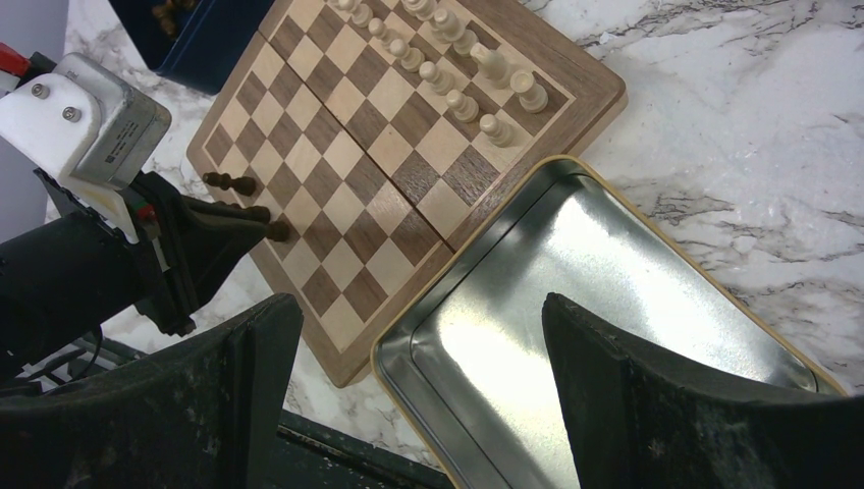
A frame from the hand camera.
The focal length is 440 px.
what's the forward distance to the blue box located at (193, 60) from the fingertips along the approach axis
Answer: To be level with the blue box located at (193, 60), the gripper must still advance 0.317 m.
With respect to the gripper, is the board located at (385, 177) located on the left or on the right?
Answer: To grasp the board located at (385, 177), the jaws have to slide left.
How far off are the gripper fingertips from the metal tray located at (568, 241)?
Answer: Right now, the metal tray located at (568, 241) is 0.163 m from the gripper tips.
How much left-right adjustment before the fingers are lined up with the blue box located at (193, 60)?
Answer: With respect to the gripper tips, the lateral displacement of the blue box located at (193, 60) is 0.221 m to the left.
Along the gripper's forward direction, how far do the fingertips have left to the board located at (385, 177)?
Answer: To be level with the board located at (385, 177), the gripper must still advance 0.165 m.
